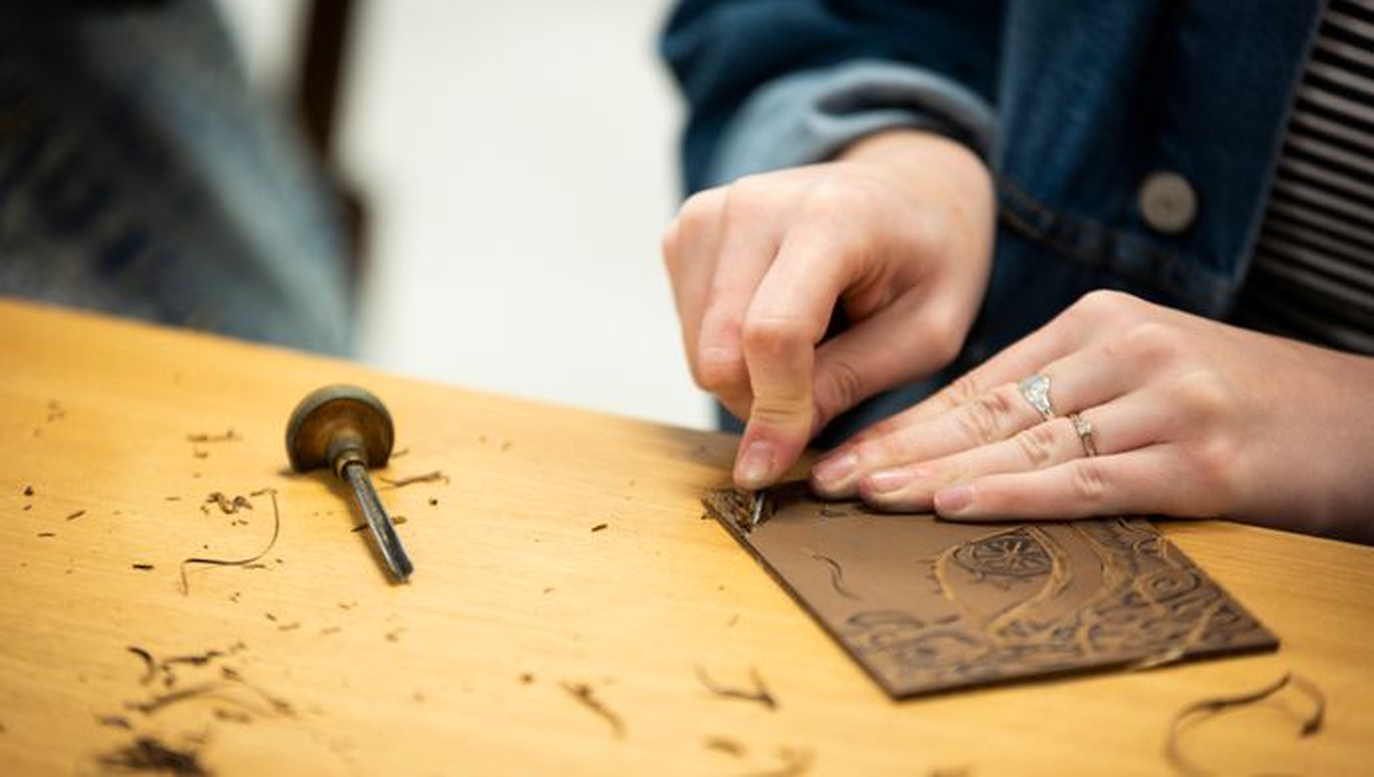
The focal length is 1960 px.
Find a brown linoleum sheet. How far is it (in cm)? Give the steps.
Location: (990, 592)
Endpoints: (707, 509), (1277, 640)
Size in the image = √((1277 − 707)² + (640 − 509)²) = 585 px
True size ≈ 19.8 cm
Depth = focal length × true size ÷ size in the image = 1960 × 19.8 ÷ 585 = 66.3 cm
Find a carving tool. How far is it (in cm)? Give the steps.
Location: (349, 455)
Endpoints: (317, 389), (407, 576)
Size in the image = √((407 − 317)² + (576 − 389)²) = 208 px
True size ≈ 7.7 cm
Depth = focal length × true size ÷ size in the image = 1960 × 7.7 ÷ 208 = 72.6 cm
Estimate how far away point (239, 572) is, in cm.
66.4
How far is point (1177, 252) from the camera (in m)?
0.845
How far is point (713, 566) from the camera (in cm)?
68.4
